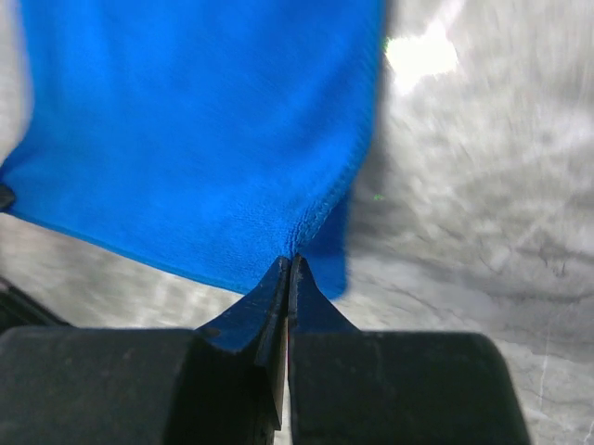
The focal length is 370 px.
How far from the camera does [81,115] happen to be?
0.25 meters

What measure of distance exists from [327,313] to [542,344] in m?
0.11

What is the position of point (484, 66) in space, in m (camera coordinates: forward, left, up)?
(0.135, -0.067, 0.058)

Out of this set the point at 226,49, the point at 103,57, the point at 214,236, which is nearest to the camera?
the point at 226,49

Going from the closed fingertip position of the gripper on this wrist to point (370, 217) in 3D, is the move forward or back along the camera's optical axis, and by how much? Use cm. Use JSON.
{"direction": "forward", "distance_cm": 2.4}

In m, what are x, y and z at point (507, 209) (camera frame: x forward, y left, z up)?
(0.142, -0.080, 0.004)

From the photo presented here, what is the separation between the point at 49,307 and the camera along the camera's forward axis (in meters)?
0.39

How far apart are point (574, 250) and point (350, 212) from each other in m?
0.09

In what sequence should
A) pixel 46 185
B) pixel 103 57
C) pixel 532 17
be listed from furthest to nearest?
pixel 46 185, pixel 103 57, pixel 532 17

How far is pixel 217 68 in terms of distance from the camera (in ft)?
0.62

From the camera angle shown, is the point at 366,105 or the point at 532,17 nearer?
the point at 532,17

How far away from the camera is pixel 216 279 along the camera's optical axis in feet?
0.71

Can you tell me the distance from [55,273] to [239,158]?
0.947ft

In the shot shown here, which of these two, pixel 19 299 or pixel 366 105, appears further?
pixel 19 299

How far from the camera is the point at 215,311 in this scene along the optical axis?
0.812ft

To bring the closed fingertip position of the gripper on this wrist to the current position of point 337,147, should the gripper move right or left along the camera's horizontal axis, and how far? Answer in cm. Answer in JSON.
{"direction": "right", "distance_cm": 2.0}

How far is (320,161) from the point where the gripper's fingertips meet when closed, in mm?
52

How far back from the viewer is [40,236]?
1.184 ft

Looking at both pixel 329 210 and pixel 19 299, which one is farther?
pixel 19 299

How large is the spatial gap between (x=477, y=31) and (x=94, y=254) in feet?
1.05

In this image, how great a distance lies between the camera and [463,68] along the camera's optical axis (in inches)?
5.46

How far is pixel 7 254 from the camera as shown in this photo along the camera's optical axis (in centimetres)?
41.6

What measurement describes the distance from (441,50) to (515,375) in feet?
0.46

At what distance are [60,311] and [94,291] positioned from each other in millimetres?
85

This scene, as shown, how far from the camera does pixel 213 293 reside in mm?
244

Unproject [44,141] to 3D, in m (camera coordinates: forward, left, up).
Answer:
(0.271, 0.196, 0.060)

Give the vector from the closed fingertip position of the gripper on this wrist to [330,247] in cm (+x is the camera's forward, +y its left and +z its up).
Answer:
(3.0, -1.8, 0.5)
